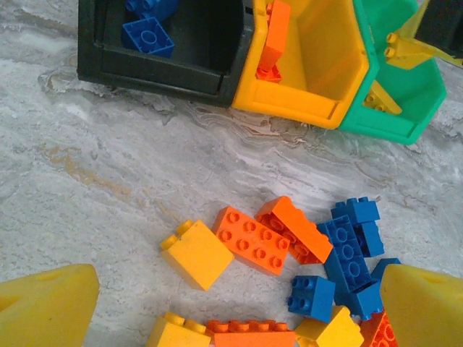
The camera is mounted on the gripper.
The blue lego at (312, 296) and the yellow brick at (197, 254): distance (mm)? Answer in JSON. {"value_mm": 101}
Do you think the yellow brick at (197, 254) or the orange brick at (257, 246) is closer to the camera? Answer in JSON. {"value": "yellow brick"}
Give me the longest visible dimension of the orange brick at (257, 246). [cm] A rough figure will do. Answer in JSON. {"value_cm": 6}
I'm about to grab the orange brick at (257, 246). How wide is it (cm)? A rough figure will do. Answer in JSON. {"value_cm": 3}
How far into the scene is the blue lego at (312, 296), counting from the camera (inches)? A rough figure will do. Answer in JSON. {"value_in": 9}
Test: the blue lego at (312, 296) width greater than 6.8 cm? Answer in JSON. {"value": false}
